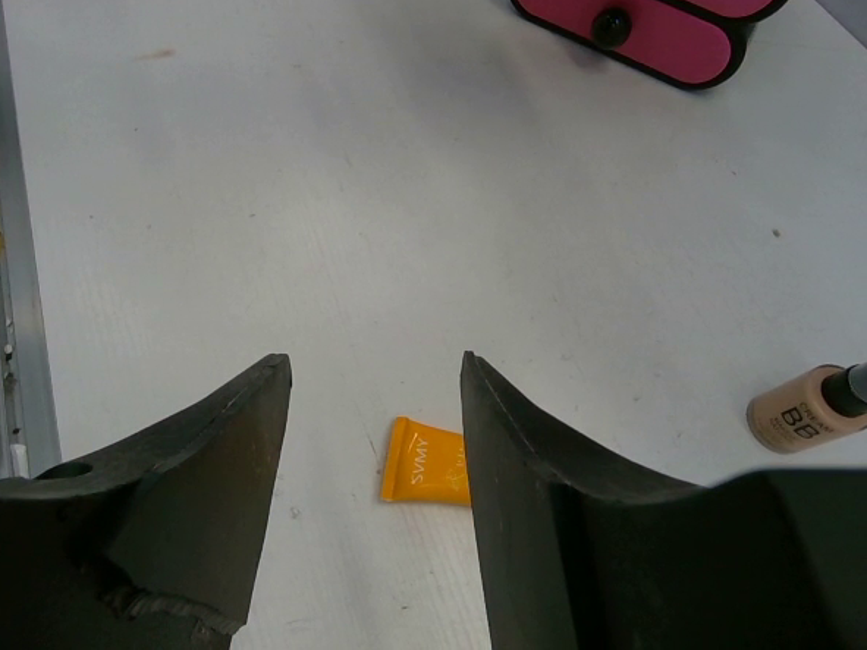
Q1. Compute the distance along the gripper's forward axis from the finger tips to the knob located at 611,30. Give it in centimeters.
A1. 35.9 centimetres.

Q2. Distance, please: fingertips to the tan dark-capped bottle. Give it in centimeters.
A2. 26.6 centimetres.

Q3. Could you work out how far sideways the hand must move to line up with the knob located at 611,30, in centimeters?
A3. Right: 16.7 centimetres.

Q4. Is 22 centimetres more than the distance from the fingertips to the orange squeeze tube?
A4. Yes.

